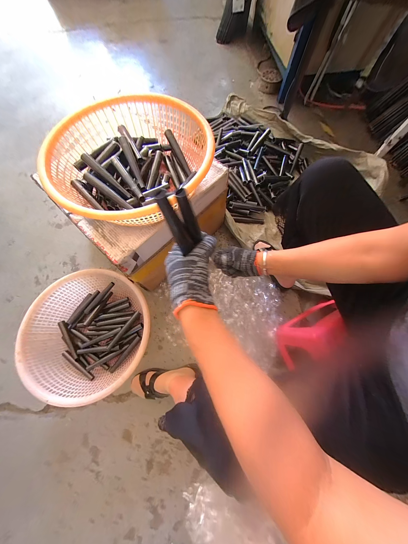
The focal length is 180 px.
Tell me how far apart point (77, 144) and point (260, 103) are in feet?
3.702

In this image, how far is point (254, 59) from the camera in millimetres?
1201

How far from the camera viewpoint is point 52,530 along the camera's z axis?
503mm

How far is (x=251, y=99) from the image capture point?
1084 mm

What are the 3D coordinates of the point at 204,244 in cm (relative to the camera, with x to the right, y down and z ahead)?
(0.1, -4.1, 26.1)

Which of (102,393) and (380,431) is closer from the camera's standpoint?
(380,431)

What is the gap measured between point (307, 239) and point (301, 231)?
0.029 metres

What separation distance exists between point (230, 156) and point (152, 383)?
1.028 metres

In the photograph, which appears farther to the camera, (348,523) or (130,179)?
(130,179)

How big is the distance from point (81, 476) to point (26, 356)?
0.404 m

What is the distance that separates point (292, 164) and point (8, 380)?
146.8 centimetres

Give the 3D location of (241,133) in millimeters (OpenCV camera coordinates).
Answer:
(198, -727, 927)

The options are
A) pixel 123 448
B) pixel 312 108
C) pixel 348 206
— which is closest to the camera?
pixel 348 206

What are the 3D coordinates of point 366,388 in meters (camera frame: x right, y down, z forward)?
(0.295, 0.212, 0.322)

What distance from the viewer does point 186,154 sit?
0.558 meters

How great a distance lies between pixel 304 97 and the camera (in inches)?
42.37

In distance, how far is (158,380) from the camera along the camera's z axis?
1.796 ft

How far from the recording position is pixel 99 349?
2.043ft

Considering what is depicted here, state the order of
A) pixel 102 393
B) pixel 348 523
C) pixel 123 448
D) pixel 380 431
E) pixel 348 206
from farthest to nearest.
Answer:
pixel 123 448 > pixel 102 393 > pixel 348 206 > pixel 380 431 > pixel 348 523

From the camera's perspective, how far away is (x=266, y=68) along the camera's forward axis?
1.130m

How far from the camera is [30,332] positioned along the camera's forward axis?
1.901ft

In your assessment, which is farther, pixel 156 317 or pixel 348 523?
pixel 156 317

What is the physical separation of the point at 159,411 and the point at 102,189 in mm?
698
